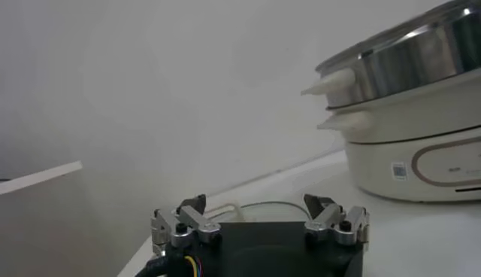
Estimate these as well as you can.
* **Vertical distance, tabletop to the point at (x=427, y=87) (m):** 0.150
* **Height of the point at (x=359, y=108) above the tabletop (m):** 0.145
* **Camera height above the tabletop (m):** 0.186
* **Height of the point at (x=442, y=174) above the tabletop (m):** 0.050
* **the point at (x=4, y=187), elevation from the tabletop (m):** 0.209
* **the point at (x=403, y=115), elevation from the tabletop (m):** 0.124
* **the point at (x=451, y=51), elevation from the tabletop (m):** 0.177
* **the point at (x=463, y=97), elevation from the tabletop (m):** 0.130
